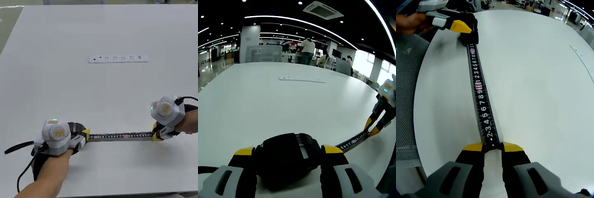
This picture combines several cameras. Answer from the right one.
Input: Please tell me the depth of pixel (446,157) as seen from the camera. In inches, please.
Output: 4.5in
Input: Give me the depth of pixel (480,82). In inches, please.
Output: 5.8in
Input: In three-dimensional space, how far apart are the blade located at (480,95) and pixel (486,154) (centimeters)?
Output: 9.8cm
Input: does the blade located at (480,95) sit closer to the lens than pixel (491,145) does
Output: nope
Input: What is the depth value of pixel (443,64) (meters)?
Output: 0.181m
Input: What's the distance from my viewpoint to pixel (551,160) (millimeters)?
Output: 110mm
